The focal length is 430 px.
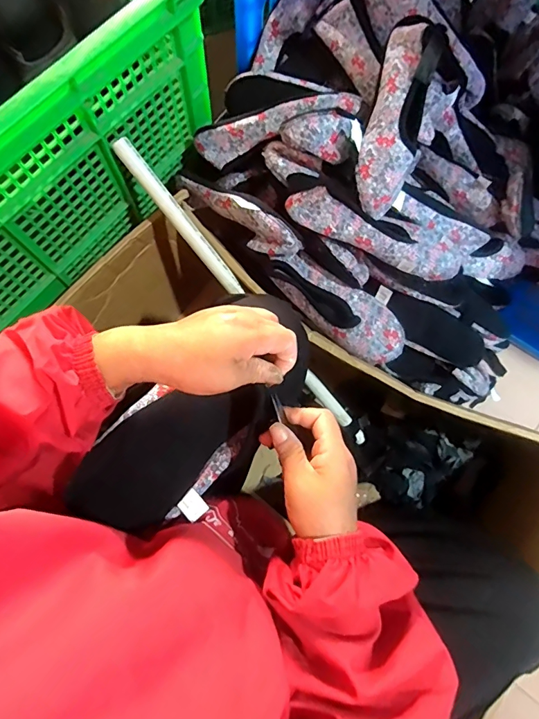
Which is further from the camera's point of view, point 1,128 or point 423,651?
point 1,128

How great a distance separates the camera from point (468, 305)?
0.75 meters

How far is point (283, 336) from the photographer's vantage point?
0.36 meters

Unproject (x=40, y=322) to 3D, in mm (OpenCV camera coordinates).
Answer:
(-172, -28, 323)

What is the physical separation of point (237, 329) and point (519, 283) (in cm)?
81.7

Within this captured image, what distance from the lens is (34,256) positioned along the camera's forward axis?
1.897 ft

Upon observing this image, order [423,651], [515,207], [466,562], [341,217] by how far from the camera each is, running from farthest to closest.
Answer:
[515,207], [341,217], [466,562], [423,651]

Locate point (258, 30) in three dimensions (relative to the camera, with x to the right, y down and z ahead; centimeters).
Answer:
(-1.7, -51.0, 65.0)

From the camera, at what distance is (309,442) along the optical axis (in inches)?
15.32

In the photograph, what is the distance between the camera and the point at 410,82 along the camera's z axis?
0.53 meters

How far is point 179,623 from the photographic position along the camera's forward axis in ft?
0.86

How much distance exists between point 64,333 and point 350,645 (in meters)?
0.31

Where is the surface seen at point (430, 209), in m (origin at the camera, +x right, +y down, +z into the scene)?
(0.244, -0.228, 0.643)

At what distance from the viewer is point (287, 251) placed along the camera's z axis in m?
0.59

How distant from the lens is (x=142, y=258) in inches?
27.46

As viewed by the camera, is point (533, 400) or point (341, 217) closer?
point (341, 217)

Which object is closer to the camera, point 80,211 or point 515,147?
point 80,211

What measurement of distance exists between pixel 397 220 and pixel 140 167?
36.3 centimetres

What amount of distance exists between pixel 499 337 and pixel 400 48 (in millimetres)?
495

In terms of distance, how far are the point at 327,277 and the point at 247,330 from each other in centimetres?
33.5

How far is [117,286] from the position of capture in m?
0.69

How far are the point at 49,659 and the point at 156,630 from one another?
0.06 meters

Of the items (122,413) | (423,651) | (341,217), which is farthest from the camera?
(341,217)
